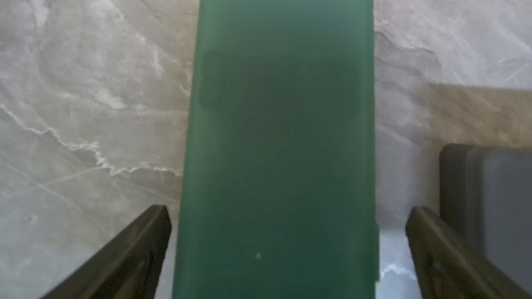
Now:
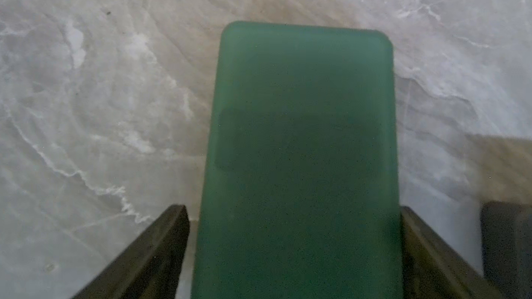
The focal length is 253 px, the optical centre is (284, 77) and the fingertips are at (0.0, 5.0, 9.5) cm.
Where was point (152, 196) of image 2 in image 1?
[126, 150]
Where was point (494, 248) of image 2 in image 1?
[448, 185]
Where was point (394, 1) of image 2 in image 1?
out of view
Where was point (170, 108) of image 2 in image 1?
[140, 65]
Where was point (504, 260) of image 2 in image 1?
[456, 193]
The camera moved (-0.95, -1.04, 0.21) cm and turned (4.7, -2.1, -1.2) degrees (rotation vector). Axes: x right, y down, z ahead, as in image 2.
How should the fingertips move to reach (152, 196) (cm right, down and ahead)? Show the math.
In image 1: (126, 150)
Lens distortion: small, but non-square pixels can throw off triangulation
Estimated depth ≈ 11.0 cm
Right of the camera ≈ -5.7 cm
Down from the camera ≈ 4.9 cm
Offset = (right, down, depth) - fingertips = (-5.7, 4.9, 11.0) - (0.0, 5.0, 9.5) = (-5.7, -0.1, 1.5) cm
Between the fingers? no
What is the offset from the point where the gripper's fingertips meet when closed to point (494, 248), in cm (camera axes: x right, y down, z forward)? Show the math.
In image 1: (448, 185)
Lens distortion: small
Without the rotation = (448, 185) rotated by (-4.7, 2.1, 1.2) degrees = (466, 217)
Parallax in y = 217 - 248 = -31 px
Pixels from centre = 217 - 77 = 140 px
Depth = (focal length × move down - pixels from centre × move ahead) / parallax = (253 × (-1.04) - 140 × 0.21) / (-31) = (-263.12 - 29.4) / (-31) = -292.52 / (-31) = 9.4 cm
Right of the camera ≈ 7.9 cm
Down from the camera ≈ 6.0 cm
Offset = (right, down, depth) - fingertips = (7.9, 6.0, 9.4) - (0.0, 5.0, 9.5) = (7.9, 1.0, -0.1) cm
Between the fingers? no
